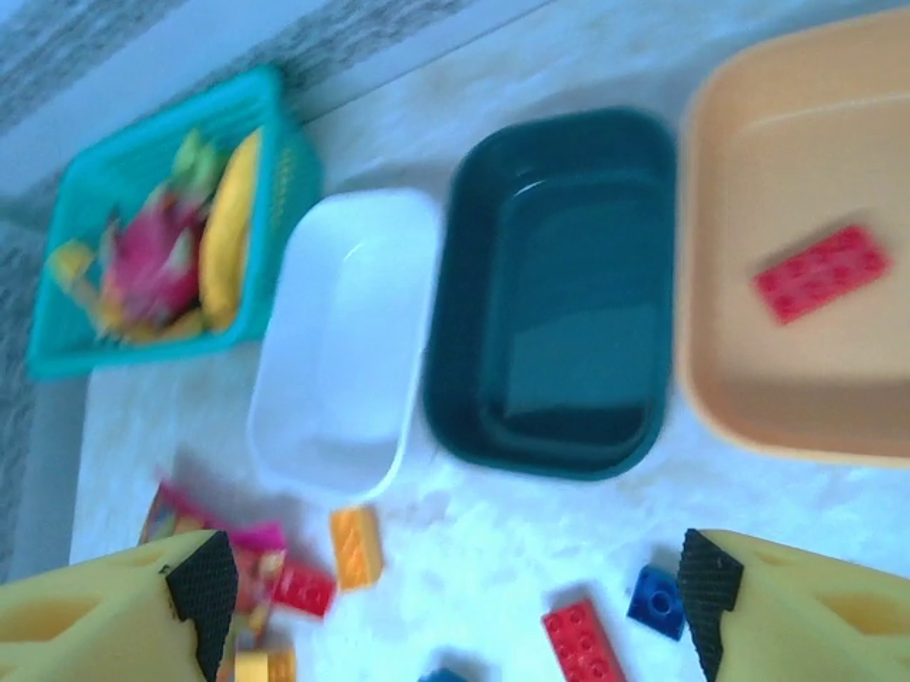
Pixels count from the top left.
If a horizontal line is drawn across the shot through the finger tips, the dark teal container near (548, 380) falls above it.
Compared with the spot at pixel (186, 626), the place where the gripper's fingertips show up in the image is higher.
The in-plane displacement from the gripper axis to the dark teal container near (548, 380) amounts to 7 cm right and 13 cm down.
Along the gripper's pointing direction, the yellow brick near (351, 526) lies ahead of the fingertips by 27 cm.
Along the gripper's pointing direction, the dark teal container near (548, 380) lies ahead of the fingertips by 30 cm.
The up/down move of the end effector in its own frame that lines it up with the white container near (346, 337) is 15 cm down.
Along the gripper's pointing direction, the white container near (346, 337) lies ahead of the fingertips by 41 cm.
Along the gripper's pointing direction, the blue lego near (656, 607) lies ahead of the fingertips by 16 cm.
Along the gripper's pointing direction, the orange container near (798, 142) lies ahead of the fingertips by 32 cm.
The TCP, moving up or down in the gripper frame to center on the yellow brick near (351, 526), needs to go 25 cm down.
